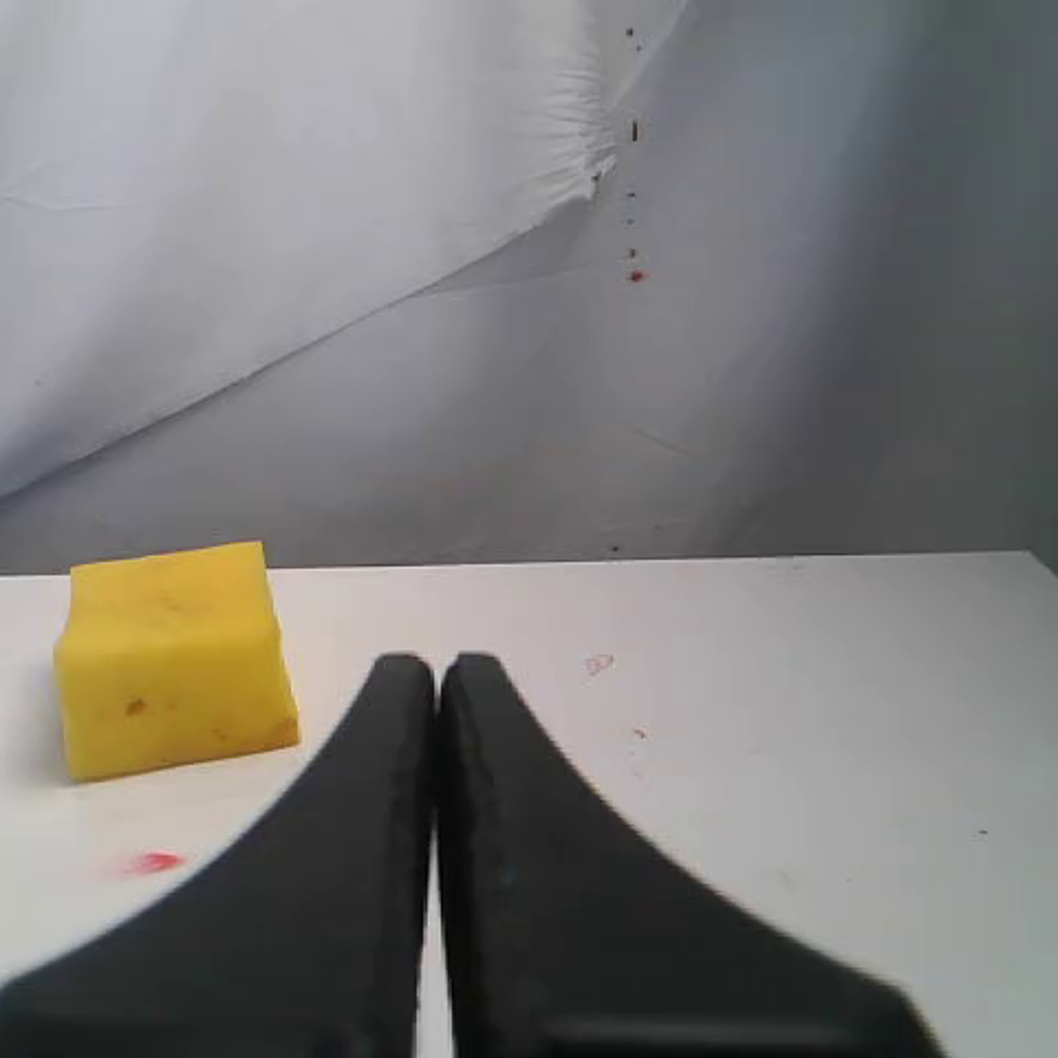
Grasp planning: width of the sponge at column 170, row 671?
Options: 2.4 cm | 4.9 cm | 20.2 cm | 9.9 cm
9.9 cm
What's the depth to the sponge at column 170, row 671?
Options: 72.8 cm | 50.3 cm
50.3 cm
